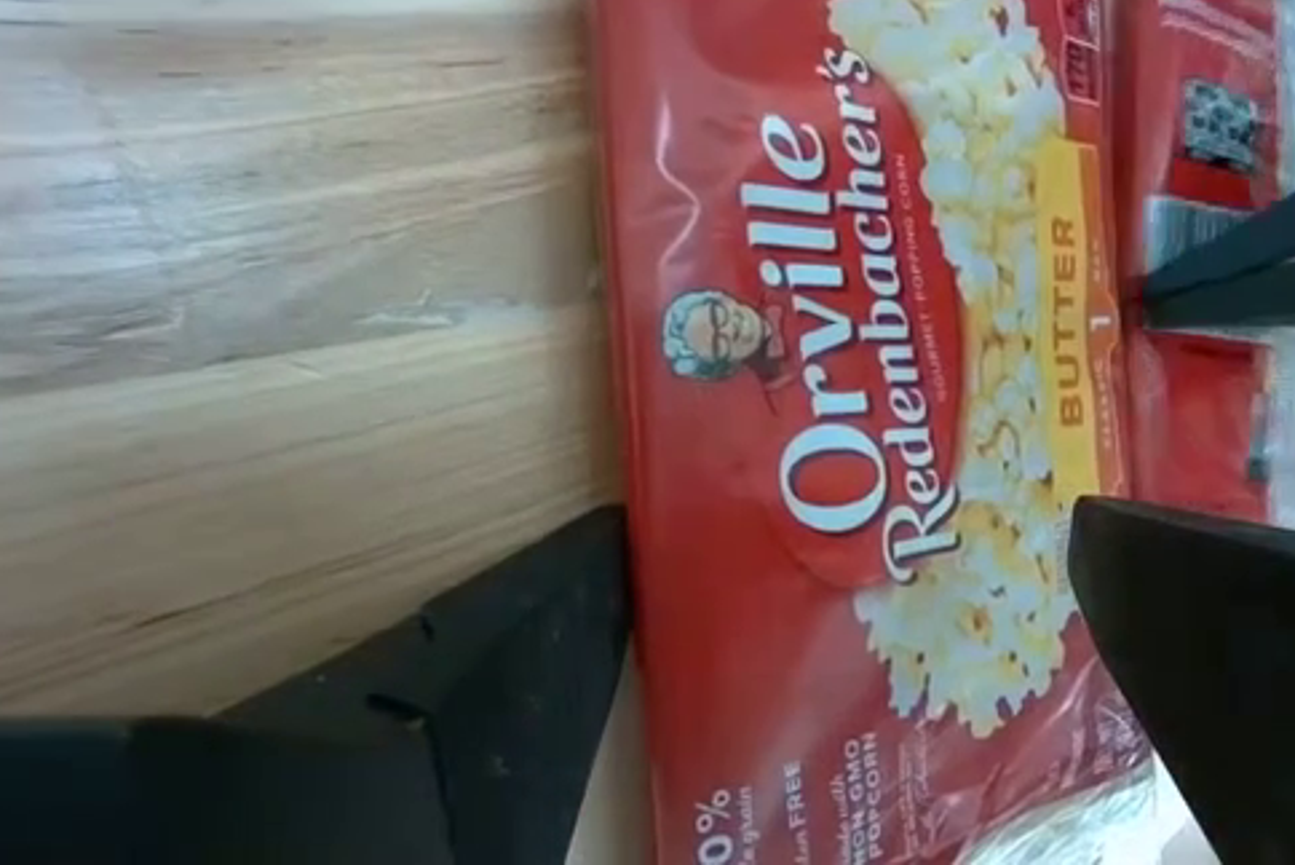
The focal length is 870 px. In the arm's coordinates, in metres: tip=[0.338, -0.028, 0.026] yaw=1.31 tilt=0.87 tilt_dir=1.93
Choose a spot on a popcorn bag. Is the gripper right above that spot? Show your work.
Popcorn bag: at (849, 44)
Going straight down, the gripper lands at: (798, 540)
Offset right in the picture ~ 0.007 m
Offset up in the picture ~ 0.070 m
Picture right, in the arm's axes = (cos(yaw), sin(yaw)) = (cos(1.31), sin(1.31)) = (0.258, 0.966)
Picture up, in the arm's axes = (-sin(yaw), cos(yaw)) = (-0.966, 0.258)
Move = offset right * picture right + offset up * picture up = 0.007 * (0.258, 0.966) + 0.070 * (-0.966, 0.258) = (-0.066, 0.025) m
Target = tip + move = (0.338, -0.028) + (-0.066, 0.025) = (0.272, -0.003) m
Length of the move = sqrt((-0.066)**2 + 0.025**2) = 0.071 m
Lined up (within 0.02 m)? 0.071 >= 0.02, so no
